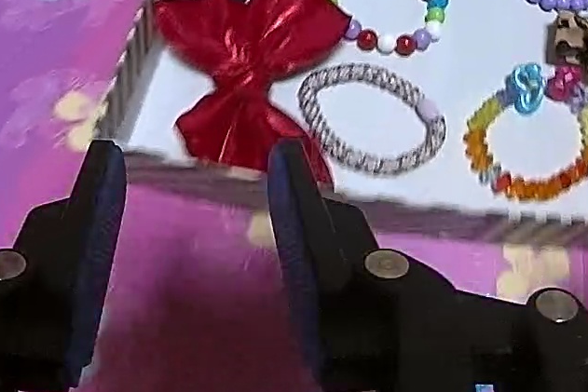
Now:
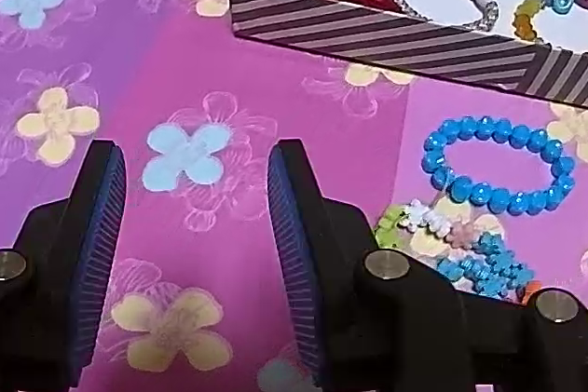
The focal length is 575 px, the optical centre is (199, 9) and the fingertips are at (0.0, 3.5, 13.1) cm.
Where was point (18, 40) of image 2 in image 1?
out of view
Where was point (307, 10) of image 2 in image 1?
[194, 174]
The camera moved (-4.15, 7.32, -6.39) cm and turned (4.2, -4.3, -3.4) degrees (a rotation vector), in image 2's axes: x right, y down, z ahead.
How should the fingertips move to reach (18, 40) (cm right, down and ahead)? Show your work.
Match in image 1: out of view, so can't triangulate
Depth by eye ~ 29.8 cm
Right of the camera ~ -9.8 cm
Down from the camera ~ 1.6 cm
From the fingertips = (right, down, depth) - fingertips = (-9.8, 1.6, 29.8) - (0.0, 3.5, 13.1) = (-9.8, -1.9, 16.7) cm
Between the fingers? no
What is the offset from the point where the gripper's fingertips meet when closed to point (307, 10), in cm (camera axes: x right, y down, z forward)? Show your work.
Match in image 1: (194, 174)
Lens distortion: small
With the camera's turn undone = (194, 174) rotated by (-4.2, 4.3, 3.4) degrees = (226, 222)
Shift in y = 222 - 10 = 212 px
Pixels from centre = 222 - 9 = 213 px
Depth = (focal length * move down - pixels from centre * move ahead) / shift = (575 * 7.32 - 213 * (-6.39)) / 212 = (4209 - (-1361.07)) / 212 = 5570.07 / 212 = 26.3 cm
Right of the camera = (x - centre x) * depth / focal length = (307 - 199) * 26.3 / 575 = 4.9 cm
Down from the camera = (y - centre y) * depth / focal length = (10 - 9) * 26.3 / 575 = 0.0 cm
From the fingertips = (right, down, depth) - fingertips = (4.9, 0.0, 26.3) - (0.0, 3.5, 13.1) = (4.9, -3.5, 13.2) cm
Between the fingers? no
